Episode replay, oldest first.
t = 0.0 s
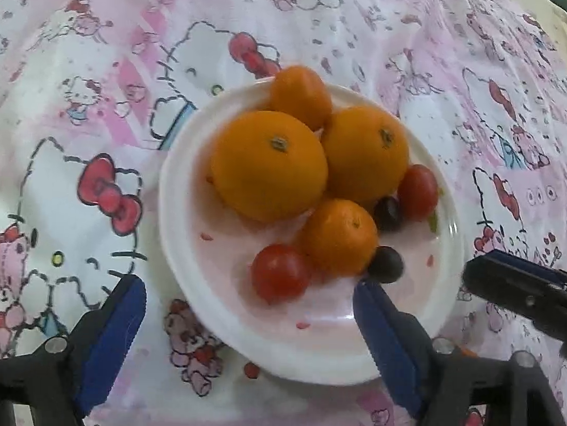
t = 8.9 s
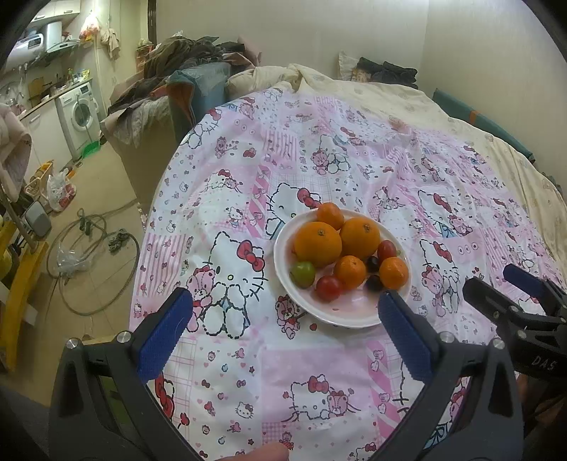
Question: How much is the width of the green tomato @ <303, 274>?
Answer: Maybe 3.2 cm.

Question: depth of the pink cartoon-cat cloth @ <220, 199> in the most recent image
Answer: The depth is 32.8 cm.

